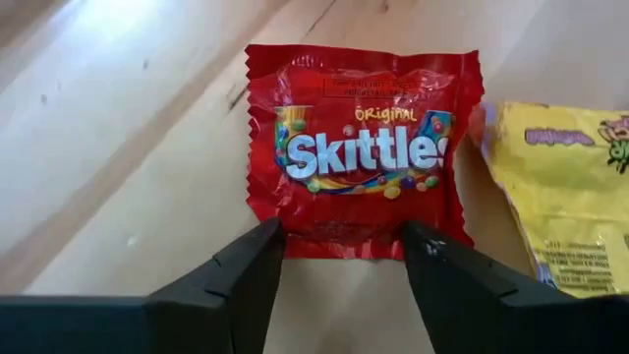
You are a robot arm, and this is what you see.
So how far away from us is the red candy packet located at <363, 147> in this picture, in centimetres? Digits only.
10.1
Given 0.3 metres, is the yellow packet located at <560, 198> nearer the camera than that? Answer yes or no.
yes
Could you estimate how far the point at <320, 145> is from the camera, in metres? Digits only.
0.102
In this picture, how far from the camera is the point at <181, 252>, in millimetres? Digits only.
102
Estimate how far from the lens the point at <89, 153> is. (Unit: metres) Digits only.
0.107
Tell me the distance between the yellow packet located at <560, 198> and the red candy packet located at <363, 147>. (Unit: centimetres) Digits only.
6.8
